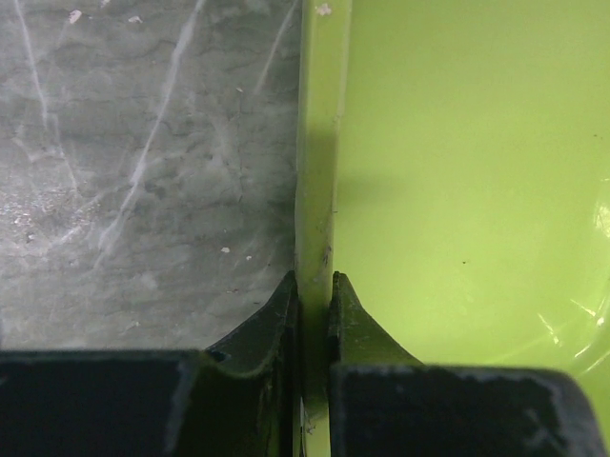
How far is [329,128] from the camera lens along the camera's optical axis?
4.24 inches

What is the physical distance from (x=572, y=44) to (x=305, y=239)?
0.17m

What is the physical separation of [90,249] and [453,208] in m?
0.16

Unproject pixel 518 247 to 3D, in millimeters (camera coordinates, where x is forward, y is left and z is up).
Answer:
(221, -120, -10)

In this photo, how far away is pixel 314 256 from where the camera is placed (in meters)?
0.12

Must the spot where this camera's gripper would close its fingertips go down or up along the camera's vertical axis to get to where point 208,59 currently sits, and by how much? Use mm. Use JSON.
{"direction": "up", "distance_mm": 80}

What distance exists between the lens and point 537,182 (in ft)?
0.69

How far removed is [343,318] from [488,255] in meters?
0.15

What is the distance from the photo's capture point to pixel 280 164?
177mm

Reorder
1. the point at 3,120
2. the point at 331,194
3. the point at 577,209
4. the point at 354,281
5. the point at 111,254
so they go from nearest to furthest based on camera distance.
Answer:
the point at 331,194 → the point at 3,120 → the point at 111,254 → the point at 354,281 → the point at 577,209

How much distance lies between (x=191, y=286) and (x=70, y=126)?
78 mm

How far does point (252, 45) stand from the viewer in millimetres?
155

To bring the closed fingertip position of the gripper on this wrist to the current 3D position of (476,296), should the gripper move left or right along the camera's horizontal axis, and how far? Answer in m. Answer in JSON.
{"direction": "right", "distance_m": 0.091}

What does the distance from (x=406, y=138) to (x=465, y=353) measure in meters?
0.14

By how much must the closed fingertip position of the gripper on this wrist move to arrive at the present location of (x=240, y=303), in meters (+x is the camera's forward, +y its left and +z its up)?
(0.049, 0.036, -0.017)

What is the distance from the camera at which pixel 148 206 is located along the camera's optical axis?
6.60 inches

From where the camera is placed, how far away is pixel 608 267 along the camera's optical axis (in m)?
0.24

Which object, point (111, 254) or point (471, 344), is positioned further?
point (471, 344)

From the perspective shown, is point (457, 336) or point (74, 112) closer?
point (74, 112)

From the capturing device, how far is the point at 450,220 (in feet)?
0.67

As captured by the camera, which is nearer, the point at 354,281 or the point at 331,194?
the point at 331,194

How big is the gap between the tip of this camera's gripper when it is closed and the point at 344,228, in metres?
0.05

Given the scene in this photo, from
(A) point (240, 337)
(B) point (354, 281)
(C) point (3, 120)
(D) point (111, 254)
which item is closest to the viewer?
(A) point (240, 337)

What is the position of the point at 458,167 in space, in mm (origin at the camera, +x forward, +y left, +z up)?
(194, -75, 30)

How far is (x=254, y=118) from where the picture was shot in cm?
16.6

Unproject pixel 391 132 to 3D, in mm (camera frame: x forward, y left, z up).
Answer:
(178, -38, 42)

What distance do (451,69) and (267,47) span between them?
0.08 m
